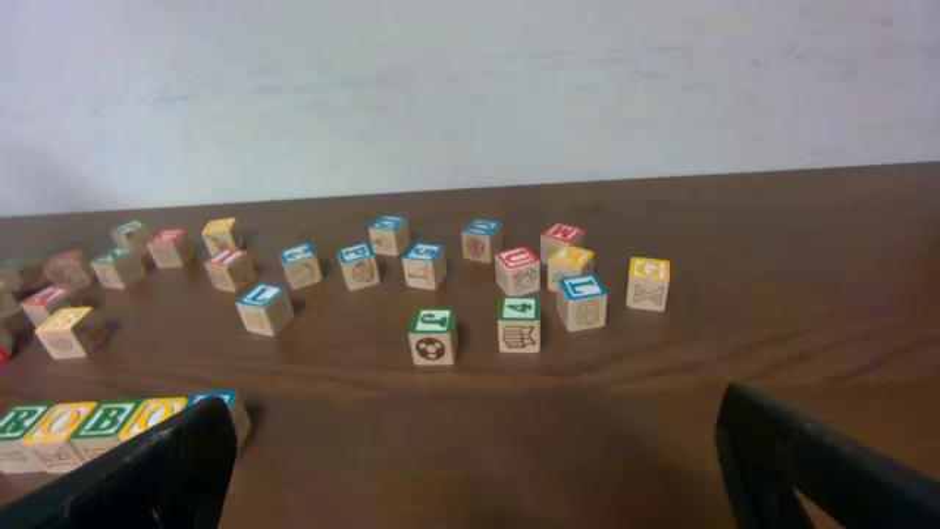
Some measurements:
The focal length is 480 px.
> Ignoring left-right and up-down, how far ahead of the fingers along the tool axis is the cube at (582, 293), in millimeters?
245
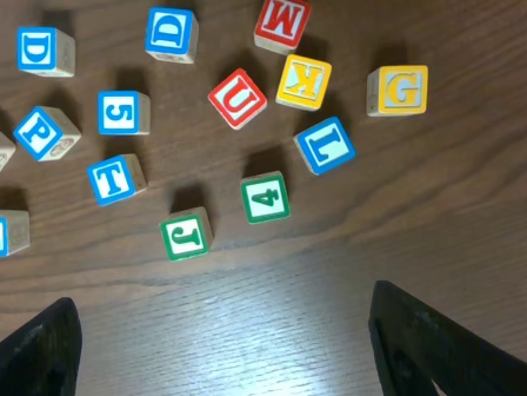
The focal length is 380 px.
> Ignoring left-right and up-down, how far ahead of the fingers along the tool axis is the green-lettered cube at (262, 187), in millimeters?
166
